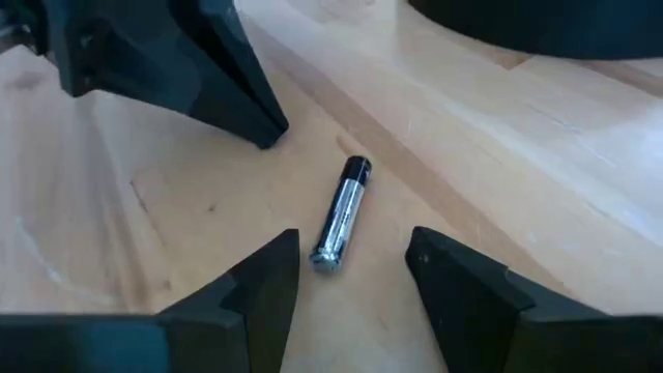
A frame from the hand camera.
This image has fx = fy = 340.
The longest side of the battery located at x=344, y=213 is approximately 1.8 inches.
